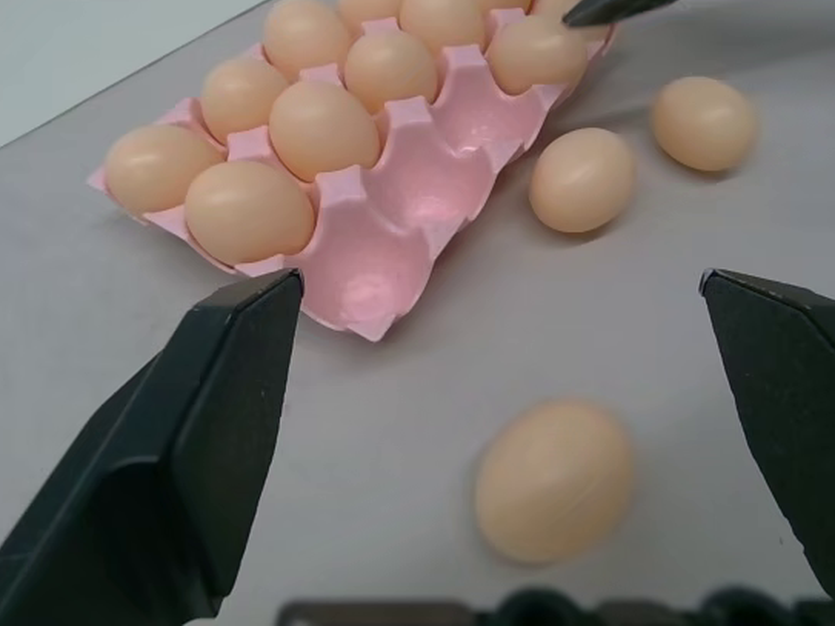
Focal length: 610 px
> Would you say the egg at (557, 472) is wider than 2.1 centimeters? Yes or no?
yes
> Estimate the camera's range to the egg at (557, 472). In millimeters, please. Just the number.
143
